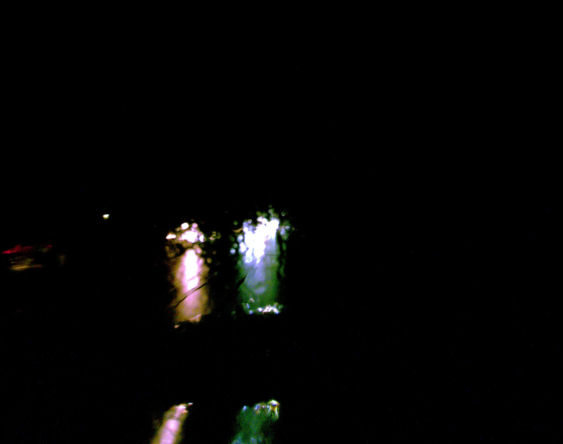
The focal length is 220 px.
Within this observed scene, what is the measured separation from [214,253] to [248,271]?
5.06 meters

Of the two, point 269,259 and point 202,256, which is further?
point 202,256

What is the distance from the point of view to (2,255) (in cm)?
545

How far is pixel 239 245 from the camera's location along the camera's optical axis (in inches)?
679

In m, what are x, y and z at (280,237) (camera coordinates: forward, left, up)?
(28.02, 0.18, -1.98)

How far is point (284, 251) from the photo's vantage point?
1236 centimetres

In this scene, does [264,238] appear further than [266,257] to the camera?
Yes

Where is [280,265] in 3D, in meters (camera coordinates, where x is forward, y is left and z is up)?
(8.27, 0.06, -1.64)

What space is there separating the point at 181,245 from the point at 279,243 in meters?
7.18

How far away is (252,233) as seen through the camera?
28475 mm

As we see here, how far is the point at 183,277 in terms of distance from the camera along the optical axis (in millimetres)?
6663

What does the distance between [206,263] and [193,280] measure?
2.74 m

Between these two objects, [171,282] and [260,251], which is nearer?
[171,282]

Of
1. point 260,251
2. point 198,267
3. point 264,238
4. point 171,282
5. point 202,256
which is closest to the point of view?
point 171,282

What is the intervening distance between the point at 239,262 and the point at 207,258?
2.07m

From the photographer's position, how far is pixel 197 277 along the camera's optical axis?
21.5ft

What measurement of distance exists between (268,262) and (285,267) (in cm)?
126

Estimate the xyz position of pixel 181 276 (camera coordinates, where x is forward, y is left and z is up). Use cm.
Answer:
(680, 307, -166)

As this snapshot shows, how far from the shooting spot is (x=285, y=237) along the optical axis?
2616 cm

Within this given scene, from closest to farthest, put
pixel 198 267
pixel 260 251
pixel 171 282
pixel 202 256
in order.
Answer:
pixel 171 282 → pixel 198 267 → pixel 202 256 → pixel 260 251

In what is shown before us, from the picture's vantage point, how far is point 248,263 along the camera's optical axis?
8759 mm

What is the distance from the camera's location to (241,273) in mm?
7090

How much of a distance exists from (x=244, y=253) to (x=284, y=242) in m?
7.96
